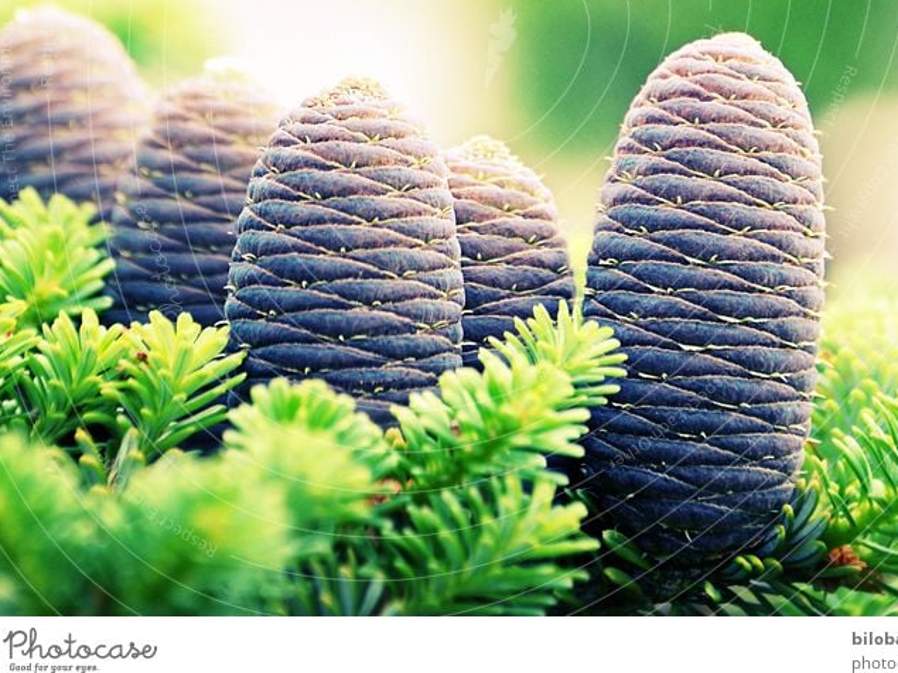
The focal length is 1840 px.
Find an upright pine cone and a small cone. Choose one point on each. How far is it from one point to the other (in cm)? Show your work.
Upright pine cone: pixel (709, 301), depth ≈ 23.4 cm
Small cone: pixel (348, 252), depth ≈ 23.0 cm
Gap across the image ≈ 4.6 cm
Depth gap = 23.4 − 23.0 = 0.4 cm
Total distance = √(gap across the image² + depth gap²) = √(4.6² + 0.4²) = 4.6 cm
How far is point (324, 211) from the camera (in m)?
0.231
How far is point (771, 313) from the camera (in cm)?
23.5
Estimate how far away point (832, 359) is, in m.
0.292
